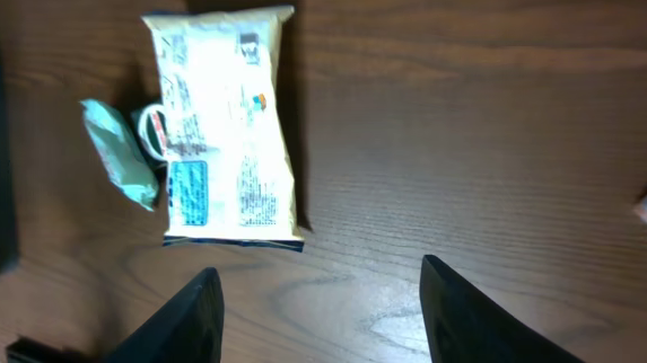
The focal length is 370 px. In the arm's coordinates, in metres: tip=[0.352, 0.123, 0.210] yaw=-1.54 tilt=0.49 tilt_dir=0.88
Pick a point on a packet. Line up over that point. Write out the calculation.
Packet: pixel (230, 186)
Going straight down, the gripper lands at: (414, 174)
Error right in the picture ≈ -0.155 m
Error up in the picture ≈ -0.015 m
Picture right, in the arm's axes = (cos(yaw), sin(yaw)) = (cos(-1.54), sin(-1.54)) = (0.031, -1.000)
Picture up, in the arm's axes = (-sin(yaw), cos(yaw)) = (1.000, 0.031)
Move = error right * picture right + error up * picture up = -0.155 * (0.031, -1.000) + (-0.015) * (1.000, 0.031) = (-0.020, 0.155) m
Target = tip + move = (0.352, 0.123) + (-0.020, 0.155) = (0.332, 0.278) m
Length of the move = sqrt((-0.020)^2 + 0.155^2) = 0.156 m
Lined up before moving (within 0.02 m)? 0.156 >= 0.02, so no
